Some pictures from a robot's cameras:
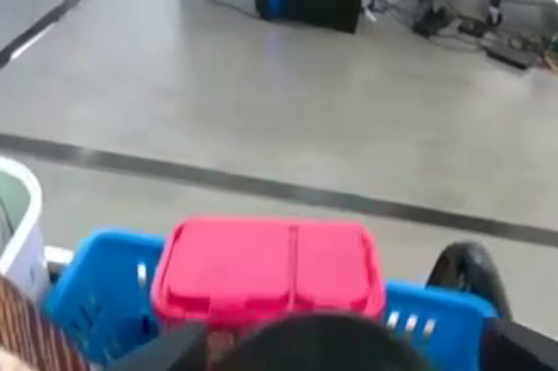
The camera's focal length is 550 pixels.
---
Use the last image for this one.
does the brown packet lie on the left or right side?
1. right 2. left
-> 2. left
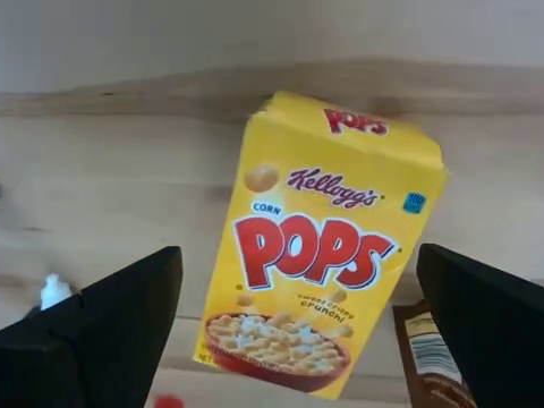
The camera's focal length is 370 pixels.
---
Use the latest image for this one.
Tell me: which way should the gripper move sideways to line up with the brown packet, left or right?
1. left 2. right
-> 2. right
